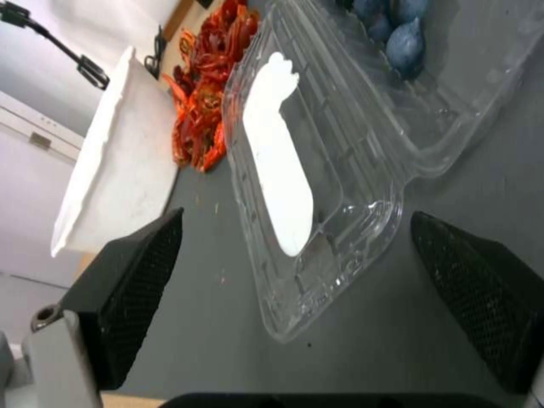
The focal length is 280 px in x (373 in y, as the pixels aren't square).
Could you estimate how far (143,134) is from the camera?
0.326 meters

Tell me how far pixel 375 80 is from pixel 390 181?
0.173 feet

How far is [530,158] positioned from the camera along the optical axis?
10.6 centimetres

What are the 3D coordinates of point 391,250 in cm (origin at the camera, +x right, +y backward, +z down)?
(5.8, -13.5, 1.7)

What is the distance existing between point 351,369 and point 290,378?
1.52 inches

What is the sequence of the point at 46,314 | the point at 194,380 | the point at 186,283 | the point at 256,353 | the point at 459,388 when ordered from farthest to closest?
the point at 186,283 > the point at 194,380 > the point at 256,353 > the point at 459,388 > the point at 46,314

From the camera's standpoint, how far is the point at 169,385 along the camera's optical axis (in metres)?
0.246

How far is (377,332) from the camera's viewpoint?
0.129 meters

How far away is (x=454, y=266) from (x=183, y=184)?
30.8cm

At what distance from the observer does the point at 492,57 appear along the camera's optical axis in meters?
0.126

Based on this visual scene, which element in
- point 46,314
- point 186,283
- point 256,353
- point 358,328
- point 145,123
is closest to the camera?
point 46,314

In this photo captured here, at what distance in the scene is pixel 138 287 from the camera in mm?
86

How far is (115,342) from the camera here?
0.244ft

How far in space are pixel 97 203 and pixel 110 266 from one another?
0.856 feet

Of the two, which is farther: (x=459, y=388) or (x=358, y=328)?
(x=358, y=328)

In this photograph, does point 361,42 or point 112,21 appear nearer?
point 361,42

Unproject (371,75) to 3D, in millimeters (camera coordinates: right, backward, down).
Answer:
(61, -170, -60)

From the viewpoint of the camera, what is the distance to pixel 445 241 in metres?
0.098

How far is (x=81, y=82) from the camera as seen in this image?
867 mm

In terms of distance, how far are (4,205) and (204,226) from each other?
82.9 centimetres

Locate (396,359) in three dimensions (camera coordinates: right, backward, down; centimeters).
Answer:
(5.4, -12.0, 5.1)

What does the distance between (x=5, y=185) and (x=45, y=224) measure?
0.125 meters

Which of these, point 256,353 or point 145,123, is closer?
point 256,353
